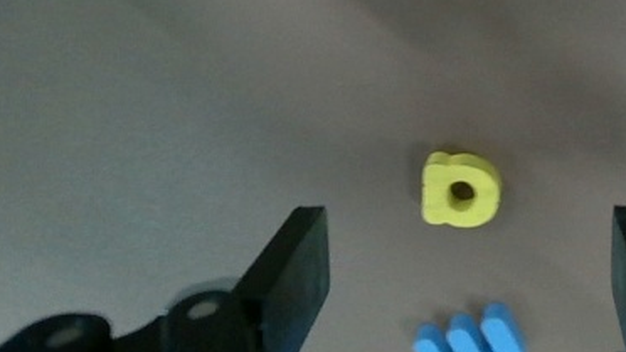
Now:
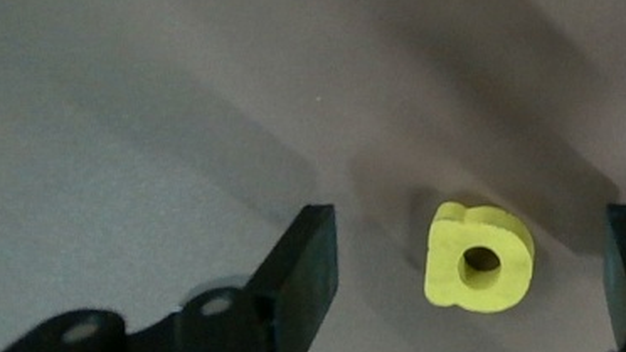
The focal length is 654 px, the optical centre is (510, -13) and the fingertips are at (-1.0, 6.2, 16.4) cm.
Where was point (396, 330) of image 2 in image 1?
[403, 244]
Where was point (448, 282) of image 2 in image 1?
[439, 207]
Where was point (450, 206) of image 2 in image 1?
[437, 154]
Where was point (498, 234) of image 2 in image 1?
[474, 173]
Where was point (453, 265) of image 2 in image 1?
[442, 195]
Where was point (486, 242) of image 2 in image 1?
[465, 178]
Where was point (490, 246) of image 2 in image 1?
[468, 181]
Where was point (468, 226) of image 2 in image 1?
[451, 167]
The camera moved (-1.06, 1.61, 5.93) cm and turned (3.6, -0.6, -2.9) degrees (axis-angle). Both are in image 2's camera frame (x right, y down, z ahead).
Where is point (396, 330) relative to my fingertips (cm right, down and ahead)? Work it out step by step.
Match in image 1: (403, 244)
Lens distortion: small
With the camera's turn undone = (403, 244) rotated by (-3.6, 0.6, 2.9) degrees = (393, 286)
Parallax in y = 286 − 330 = -44 px
Pixels from centre = 286 − (-13) = 299 px
Depth = (focal length × move down − pixels from centre × move ahead) / parallax = (654 × 1.61 − 299 × 5.93) / (-44) = (1052.94 − 1773.07) / (-44) = -720.13 / (-44) = 16.4 cm
Right of the camera = (x − centre x) × depth / focal length = (396 − 510) × 16.4 / 654 = -2.9 cm
Down from the camera = (y − centre y) × depth / focal length = (330 − (-13)) × 16.4 / 654 = 8.6 cm
Offset = (right, down, depth) − fingertips = (-2.9, 8.6, 16.4) − (-1.0, 6.2, 16.4) = (-1.9, 2.4, 0.0) cm
Between the fingers? no
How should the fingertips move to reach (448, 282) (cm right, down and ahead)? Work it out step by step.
Match in image 1: (439, 207)
Lens distortion: small
With the camera's turn undone = (439, 207) rotated by (-3.6, 0.6, 2.9) degrees = (432, 250)
Parallax in y = 250 − 282 = -32 px
Pixels from centre = 250 − (-13) = 263 px
Depth = (focal length × move down − pixels from centre × move ahead) / parallax = (654 × 1.61 − 263 × 5.93) / (-32) = (1052.94 − 1559.59) / (-32) = -506.65 / (-32) = 15.8 cm
Right of the camera = (x − centre x) × depth / focal length = (448 − 510) × 15.8 / 654 = -1.5 cm
Down from the camera = (y − centre y) × depth / focal length = (282 − (-13)) × 15.8 / 654 = 7.1 cm
Offset = (right, down, depth) − fingertips = (-1.5, 7.1, 15.8) − (-1.0, 6.2, 16.4) = (-0.5, 0.9, -0.6) cm
Between the fingers? yes
